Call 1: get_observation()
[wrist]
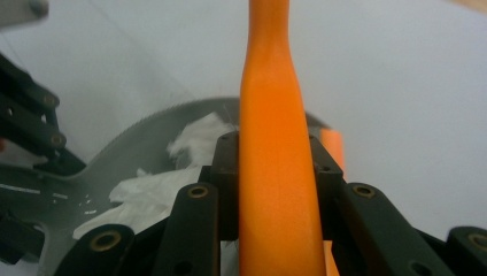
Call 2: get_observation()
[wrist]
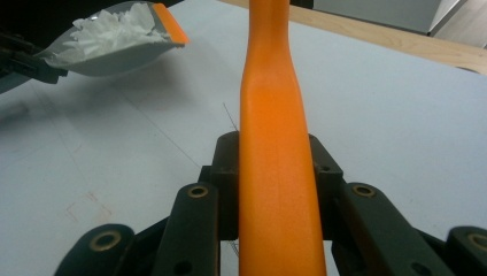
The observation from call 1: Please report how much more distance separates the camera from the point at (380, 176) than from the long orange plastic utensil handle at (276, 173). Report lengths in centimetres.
Looks like 9.5cm.
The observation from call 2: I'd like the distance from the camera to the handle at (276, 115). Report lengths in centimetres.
Close to 8.5cm.
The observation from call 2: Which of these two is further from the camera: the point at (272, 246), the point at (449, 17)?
The farther one is the point at (449, 17).
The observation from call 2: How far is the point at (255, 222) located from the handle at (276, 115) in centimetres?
Straight line: 3.6cm.
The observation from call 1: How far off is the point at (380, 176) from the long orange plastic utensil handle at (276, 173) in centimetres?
Best guess: 12.9cm.
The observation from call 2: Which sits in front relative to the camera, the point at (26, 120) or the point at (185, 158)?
Should be the point at (185, 158).
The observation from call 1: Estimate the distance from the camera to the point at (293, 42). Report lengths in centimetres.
The point at (293, 42) sits about 24.6cm away.
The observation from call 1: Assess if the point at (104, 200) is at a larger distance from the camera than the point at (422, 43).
no
